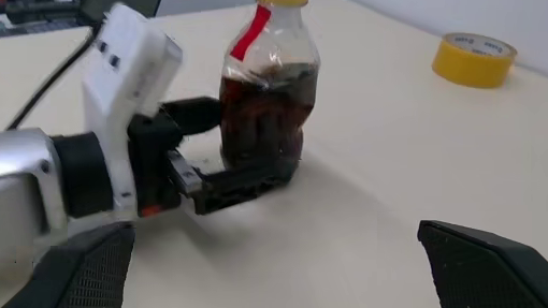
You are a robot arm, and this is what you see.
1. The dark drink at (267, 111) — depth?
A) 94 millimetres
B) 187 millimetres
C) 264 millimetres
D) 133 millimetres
C
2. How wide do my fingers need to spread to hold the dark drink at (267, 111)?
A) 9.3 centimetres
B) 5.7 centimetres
B
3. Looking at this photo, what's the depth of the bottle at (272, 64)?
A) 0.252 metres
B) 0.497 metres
A
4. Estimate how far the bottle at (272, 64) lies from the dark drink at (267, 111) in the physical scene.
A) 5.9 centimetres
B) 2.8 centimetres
B
